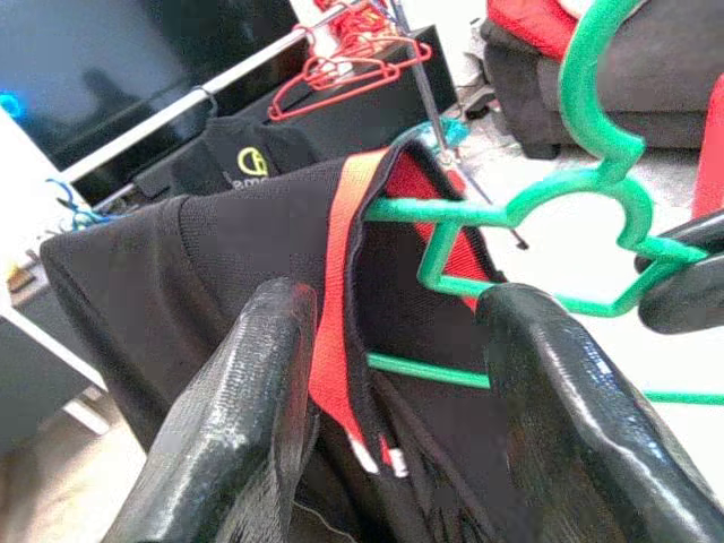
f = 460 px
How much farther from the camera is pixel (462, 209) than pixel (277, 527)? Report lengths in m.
0.062 m
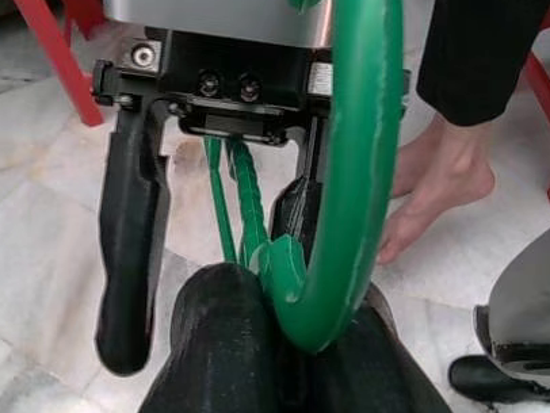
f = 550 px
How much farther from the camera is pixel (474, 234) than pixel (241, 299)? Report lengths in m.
0.883 m
